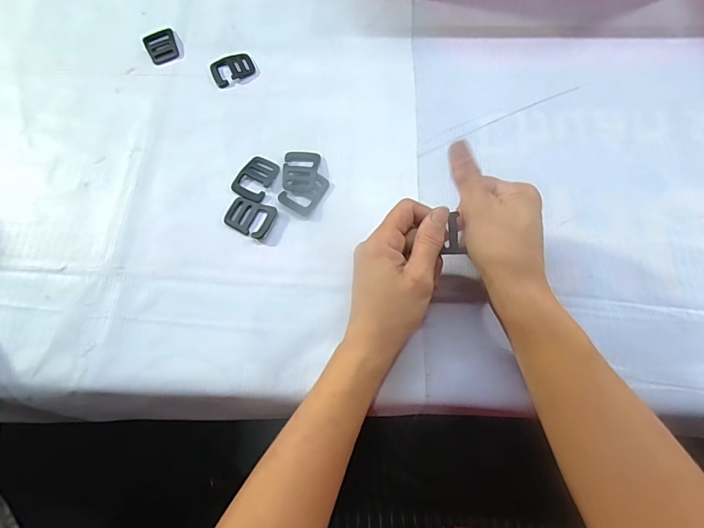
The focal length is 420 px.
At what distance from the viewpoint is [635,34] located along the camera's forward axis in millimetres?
431

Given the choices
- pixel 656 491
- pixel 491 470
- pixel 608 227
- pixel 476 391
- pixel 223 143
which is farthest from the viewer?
pixel 491 470

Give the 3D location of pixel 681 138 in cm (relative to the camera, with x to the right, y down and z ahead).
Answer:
(30.2, -11.5, 38.4)

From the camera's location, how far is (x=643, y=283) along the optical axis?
0.34 m

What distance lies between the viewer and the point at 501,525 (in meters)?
0.43

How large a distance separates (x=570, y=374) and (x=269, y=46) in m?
0.41

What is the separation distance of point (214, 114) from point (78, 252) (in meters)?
0.18

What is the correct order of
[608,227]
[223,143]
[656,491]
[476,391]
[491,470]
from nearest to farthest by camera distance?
1. [656,491]
2. [476,391]
3. [608,227]
4. [223,143]
5. [491,470]

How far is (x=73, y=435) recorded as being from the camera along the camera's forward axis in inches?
19.09

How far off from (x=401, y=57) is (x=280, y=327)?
0.30 m

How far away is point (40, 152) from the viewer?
409 mm

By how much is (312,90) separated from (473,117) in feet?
0.53

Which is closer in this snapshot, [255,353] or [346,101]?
[255,353]

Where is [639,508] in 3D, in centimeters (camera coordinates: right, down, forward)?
(17.0, 14.5, 24.7)

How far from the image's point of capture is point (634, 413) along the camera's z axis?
0.26 meters

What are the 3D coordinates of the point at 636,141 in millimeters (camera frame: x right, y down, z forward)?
(262, -113, 385)

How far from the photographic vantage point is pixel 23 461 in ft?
1.50

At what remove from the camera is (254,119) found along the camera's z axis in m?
0.41

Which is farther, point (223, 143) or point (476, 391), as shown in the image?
point (223, 143)

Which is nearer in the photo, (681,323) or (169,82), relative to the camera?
(681,323)

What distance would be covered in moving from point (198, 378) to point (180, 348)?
0.03 m

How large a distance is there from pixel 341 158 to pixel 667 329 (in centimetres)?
30.5

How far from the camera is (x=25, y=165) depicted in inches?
15.92
